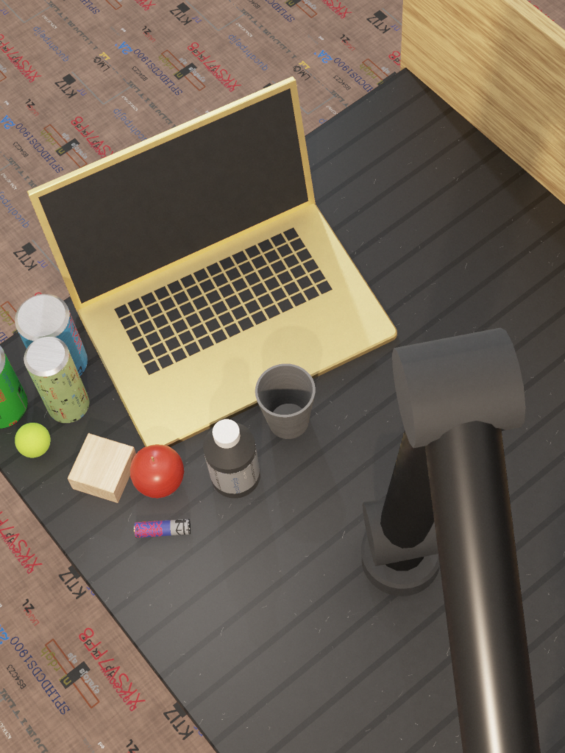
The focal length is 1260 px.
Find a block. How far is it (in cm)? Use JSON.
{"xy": [102, 468], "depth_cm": 151.4}
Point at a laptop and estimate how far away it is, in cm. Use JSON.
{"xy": [207, 265], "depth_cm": 166.6}
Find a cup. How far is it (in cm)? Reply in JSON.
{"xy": [285, 398], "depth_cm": 156.5}
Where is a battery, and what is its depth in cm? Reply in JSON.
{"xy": [162, 528], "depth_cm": 149.1}
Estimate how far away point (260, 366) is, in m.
1.591
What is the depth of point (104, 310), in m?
1.643
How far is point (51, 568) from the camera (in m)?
2.415
